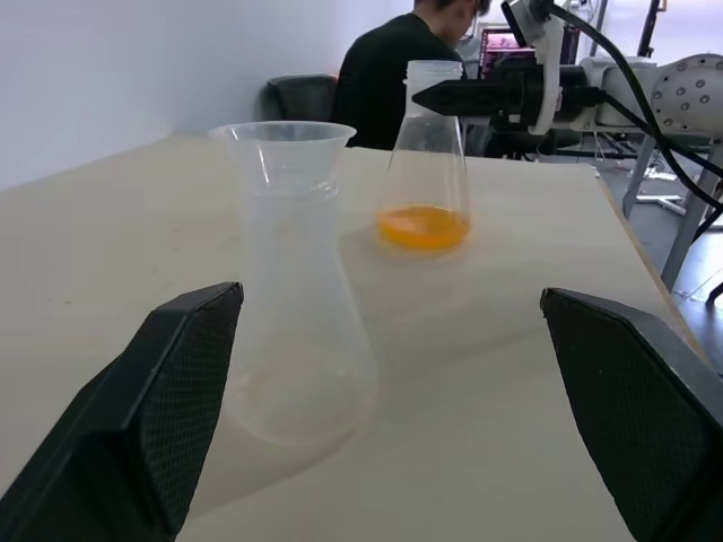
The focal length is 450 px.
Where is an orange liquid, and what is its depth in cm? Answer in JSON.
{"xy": [423, 228], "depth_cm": 38.7}
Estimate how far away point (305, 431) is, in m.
0.222
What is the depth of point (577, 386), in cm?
8.6
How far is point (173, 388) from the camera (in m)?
0.065
